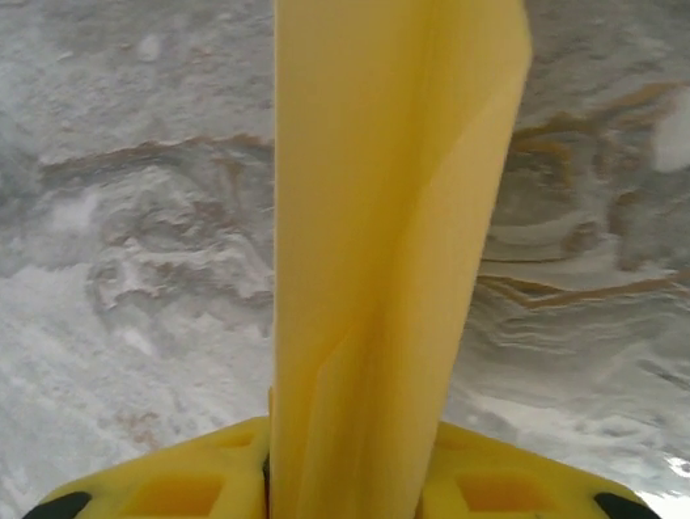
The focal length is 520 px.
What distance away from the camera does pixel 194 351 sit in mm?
195

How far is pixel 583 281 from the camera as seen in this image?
0.126 m

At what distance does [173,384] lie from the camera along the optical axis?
0.664 feet

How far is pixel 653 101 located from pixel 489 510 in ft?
0.314

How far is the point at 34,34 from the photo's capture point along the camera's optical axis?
22.6 cm

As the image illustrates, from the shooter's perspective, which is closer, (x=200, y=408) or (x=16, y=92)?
(x=200, y=408)

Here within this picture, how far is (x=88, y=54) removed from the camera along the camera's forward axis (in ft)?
0.687

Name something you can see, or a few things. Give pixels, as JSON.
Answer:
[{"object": "paper", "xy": [380, 197]}]

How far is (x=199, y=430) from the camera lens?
0.198 meters

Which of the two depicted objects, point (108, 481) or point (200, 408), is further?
point (200, 408)

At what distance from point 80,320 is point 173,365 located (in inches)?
2.39

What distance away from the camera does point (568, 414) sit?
131 mm

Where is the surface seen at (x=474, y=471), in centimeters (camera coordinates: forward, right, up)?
(7.1, 1.8, -2.9)

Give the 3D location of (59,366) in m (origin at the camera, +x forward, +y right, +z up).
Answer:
(0.241, -0.136, -0.051)

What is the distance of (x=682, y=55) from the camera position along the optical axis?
0.111 meters

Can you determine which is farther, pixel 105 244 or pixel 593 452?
pixel 105 244

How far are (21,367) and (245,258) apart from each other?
0.164m

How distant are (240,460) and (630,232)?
0.100 meters
